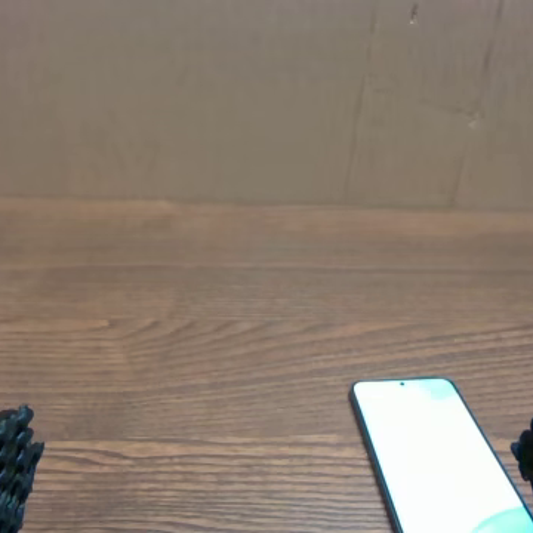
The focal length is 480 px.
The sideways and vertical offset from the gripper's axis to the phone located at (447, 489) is 10.2 cm to the right and 15.7 cm down.
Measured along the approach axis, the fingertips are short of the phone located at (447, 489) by 11.5 cm.
